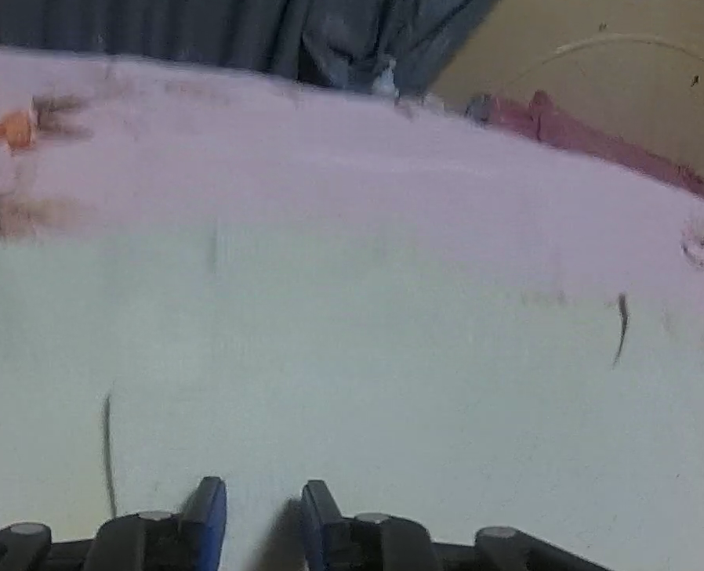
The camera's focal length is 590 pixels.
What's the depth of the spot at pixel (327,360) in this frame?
It's about 21.5 cm away.
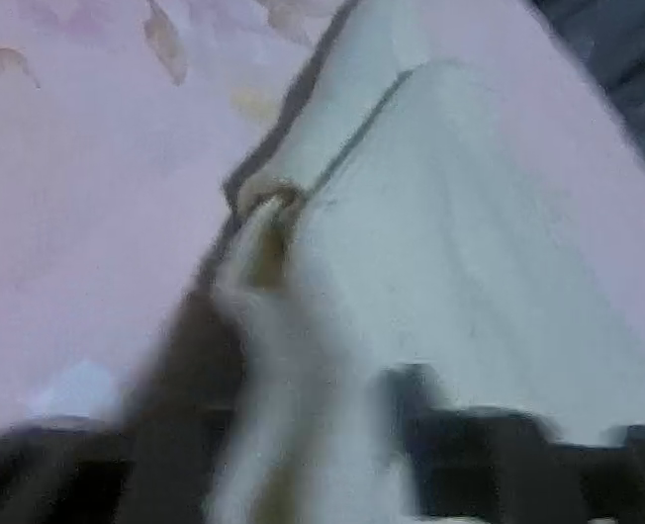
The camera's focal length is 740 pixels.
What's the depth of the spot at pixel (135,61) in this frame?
It's about 16.0 cm away.
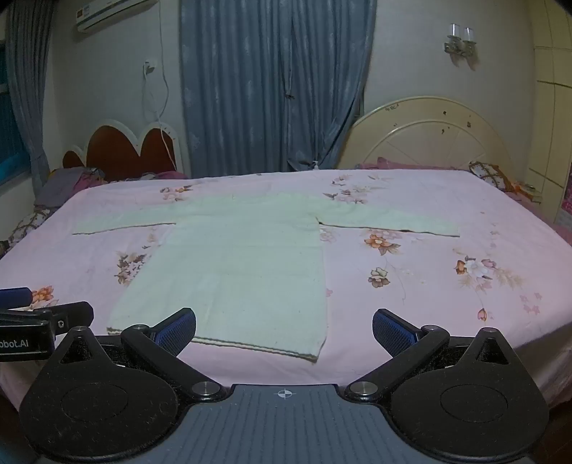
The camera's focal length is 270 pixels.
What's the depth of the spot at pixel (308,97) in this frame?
It's about 175.6 cm away.
